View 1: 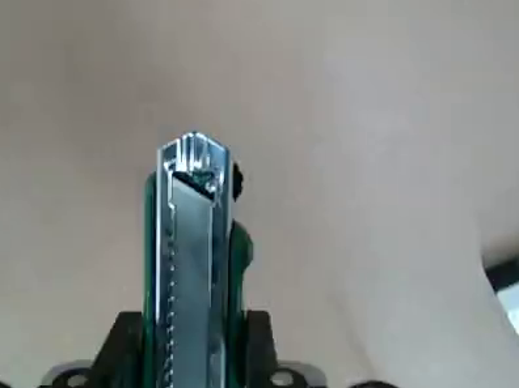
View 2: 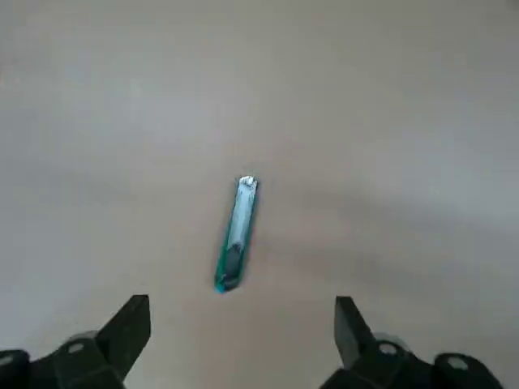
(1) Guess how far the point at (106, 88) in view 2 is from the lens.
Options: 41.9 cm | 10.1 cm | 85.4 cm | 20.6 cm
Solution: 41.9 cm
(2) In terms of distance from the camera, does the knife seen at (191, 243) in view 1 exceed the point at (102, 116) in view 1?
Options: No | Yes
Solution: No
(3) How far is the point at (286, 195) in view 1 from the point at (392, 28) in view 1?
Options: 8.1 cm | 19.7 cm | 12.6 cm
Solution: 19.7 cm
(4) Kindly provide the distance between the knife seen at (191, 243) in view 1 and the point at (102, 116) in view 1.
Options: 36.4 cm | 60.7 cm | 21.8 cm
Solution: 36.4 cm
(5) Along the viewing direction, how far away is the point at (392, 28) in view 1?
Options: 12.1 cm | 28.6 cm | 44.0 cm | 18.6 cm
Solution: 44.0 cm
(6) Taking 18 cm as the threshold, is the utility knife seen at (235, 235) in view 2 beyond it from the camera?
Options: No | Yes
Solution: Yes
